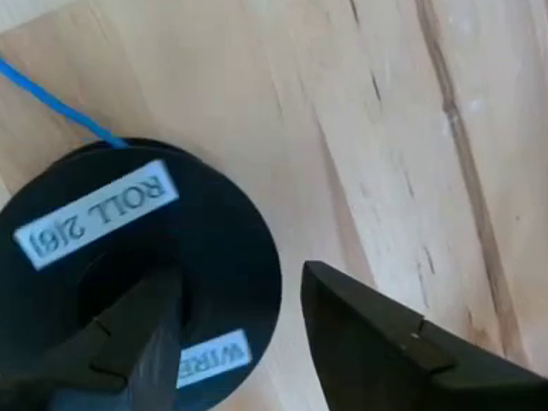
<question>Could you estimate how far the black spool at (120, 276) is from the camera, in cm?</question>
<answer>9.3 cm</answer>
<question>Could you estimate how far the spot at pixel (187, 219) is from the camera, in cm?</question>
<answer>9.6 cm</answer>
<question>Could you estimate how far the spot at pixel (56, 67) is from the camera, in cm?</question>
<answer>10.2 cm</answer>
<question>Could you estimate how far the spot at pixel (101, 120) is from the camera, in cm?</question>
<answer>10.8 cm</answer>
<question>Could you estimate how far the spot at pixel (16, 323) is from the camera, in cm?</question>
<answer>9.1 cm</answer>
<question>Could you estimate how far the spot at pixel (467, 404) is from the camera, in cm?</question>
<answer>5.5 cm</answer>
